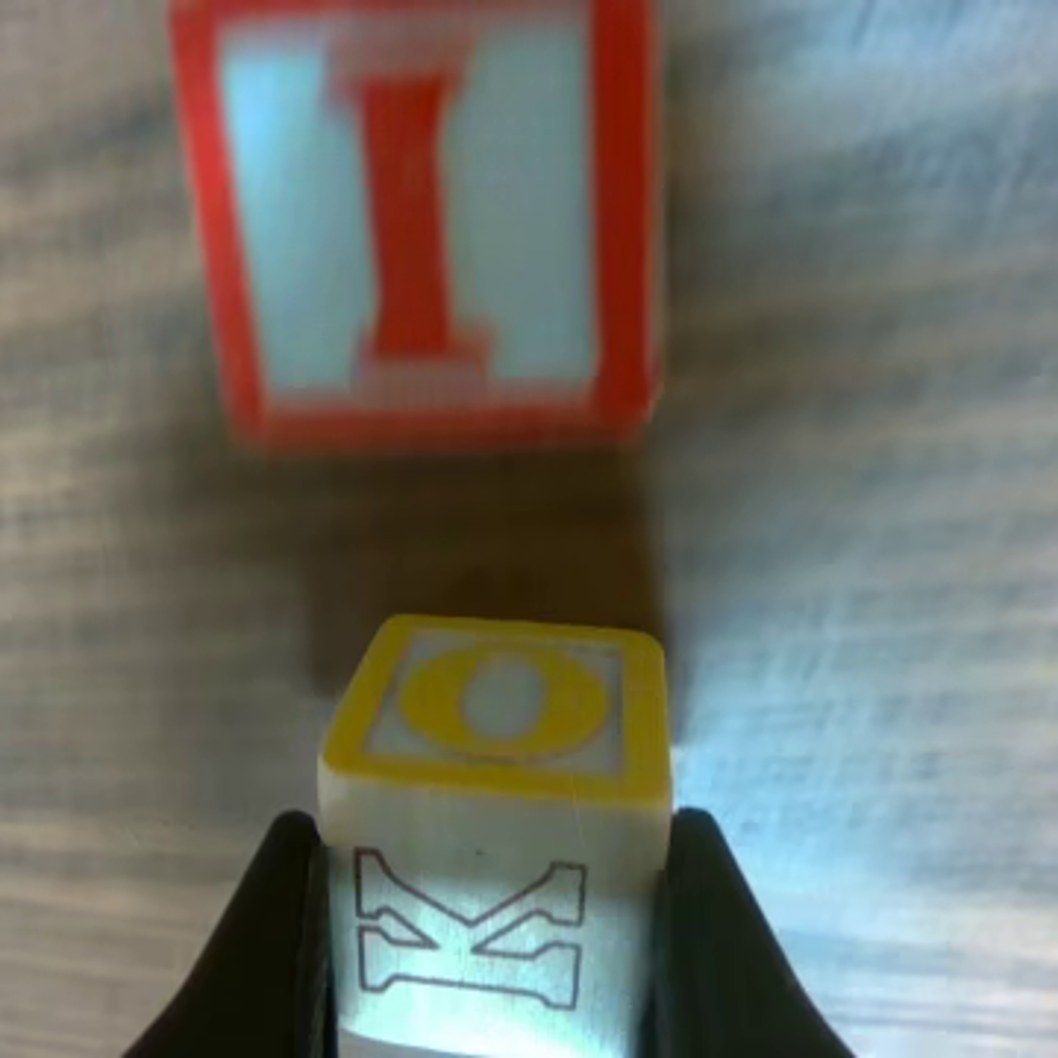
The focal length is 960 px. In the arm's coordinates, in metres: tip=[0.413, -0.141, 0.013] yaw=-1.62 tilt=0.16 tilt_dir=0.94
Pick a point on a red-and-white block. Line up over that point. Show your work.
Red-and-white block: pixel (421, 133)
Going straight down, the gripper lands at: (469, 869)
Error right in the picture: about -0.002 m
Error up in the picture: about 0.067 m
Picture right, in the arm's axes = (cos(yaw), sin(yaw)) = (cos(-1.62), sin(-1.62)) = (-0.049, -0.999)
Picture up, in the arm's axes = (-sin(yaw), cos(yaw)) = (0.999, -0.049)
Move = error right * picture right + error up * picture up = -0.002 * (-0.049, -0.999) + 0.067 * (0.999, -0.049) = (0.067, -0.001) m
Goal = tip + move = (0.413, -0.141) + (0.067, -0.001) = (0.480, -0.142) m
Length of the move = sqrt(0.067^2 + (-0.001)^2) = 0.067 m
Lined up before moving (within 0.02 m)? 0.067 >= 0.02, so no
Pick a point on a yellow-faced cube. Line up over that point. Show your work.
Yellow-faced cube: pixel (492, 759)
Going straight down, the gripper lands at: (469, 869)
Error right in the picture: about 0.003 m
Error up in the picture: about 0.020 m
Picture right, in the arm's axes = (cos(yaw), sin(yaw)) = (cos(-1.62), sin(-1.62)) = (-0.049, -0.999)
Picture up, in the arm's axes = (-sin(yaw), cos(yaw)) = (0.999, -0.049)
Move = error right * picture right + error up * picture up = 0.003 * (-0.049, -0.999) + 0.020 * (0.999, -0.049) = (0.020, -0.004) m
Goal = tip + move = (0.413, -0.141) + (0.020, -0.004) = (0.433, -0.145) m
Length of the move = sqrt(0.020^2 + (-0.004)^2) = 0.02040 m
Lined up before moving (within 0.02 m)? 0.02040 >= 0.02, so no
